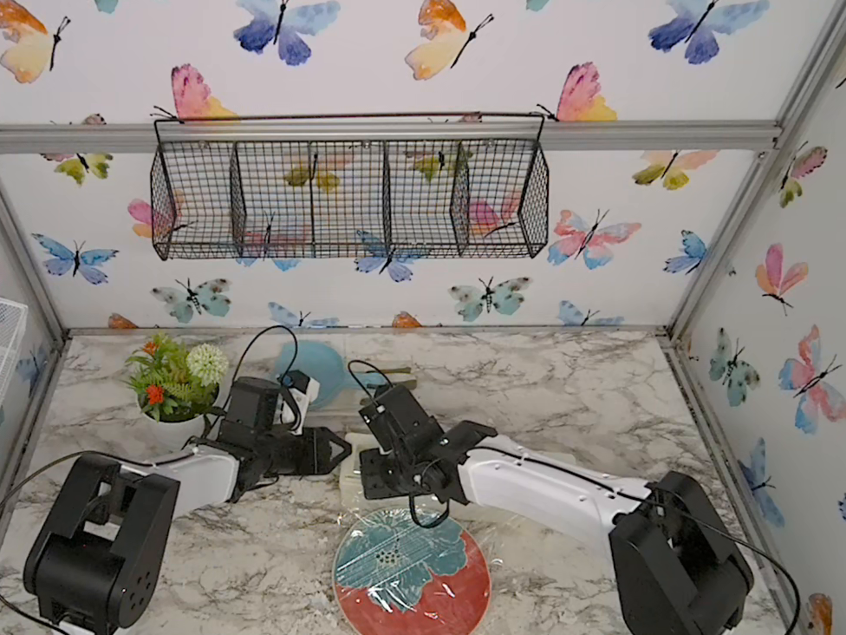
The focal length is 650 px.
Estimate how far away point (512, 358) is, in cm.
119.6
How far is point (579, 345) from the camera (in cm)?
121.7
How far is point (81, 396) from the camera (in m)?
1.15
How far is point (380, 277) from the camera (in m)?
1.18
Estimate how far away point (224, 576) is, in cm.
92.8
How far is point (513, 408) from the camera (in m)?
1.12
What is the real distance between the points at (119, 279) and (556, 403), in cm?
80.8
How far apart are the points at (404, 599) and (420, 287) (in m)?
0.57
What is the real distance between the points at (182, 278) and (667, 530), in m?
0.90
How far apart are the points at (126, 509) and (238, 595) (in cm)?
38.0
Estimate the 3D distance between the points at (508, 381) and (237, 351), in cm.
49.4
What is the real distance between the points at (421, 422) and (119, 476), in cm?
33.2
